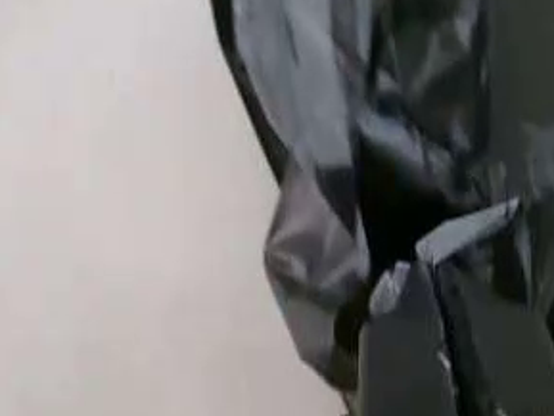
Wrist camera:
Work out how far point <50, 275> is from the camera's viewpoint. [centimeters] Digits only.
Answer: 60.8
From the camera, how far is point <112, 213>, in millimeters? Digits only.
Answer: 554
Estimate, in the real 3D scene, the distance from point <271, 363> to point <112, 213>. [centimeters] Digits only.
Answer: 16.3
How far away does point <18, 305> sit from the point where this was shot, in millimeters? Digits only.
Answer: 640
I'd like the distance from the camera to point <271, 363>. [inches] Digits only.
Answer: 21.3
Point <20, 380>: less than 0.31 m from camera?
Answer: no
